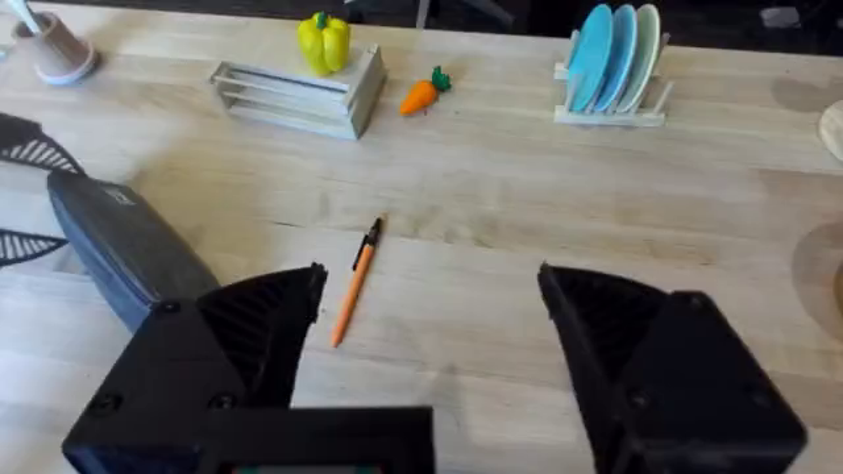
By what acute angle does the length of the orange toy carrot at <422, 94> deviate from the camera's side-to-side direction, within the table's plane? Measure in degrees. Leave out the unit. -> 43
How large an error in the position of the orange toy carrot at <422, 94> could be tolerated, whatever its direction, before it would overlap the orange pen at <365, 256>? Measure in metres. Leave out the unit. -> 0.141
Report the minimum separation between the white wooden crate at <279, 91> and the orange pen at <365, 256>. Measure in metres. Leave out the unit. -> 0.111
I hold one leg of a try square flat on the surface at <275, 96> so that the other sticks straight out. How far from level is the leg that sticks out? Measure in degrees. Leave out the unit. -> 20
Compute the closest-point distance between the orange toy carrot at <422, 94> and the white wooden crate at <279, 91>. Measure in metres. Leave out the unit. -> 0.032
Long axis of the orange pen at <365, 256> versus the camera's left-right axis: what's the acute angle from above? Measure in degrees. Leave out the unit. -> 74
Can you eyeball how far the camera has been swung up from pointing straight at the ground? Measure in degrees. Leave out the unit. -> 25
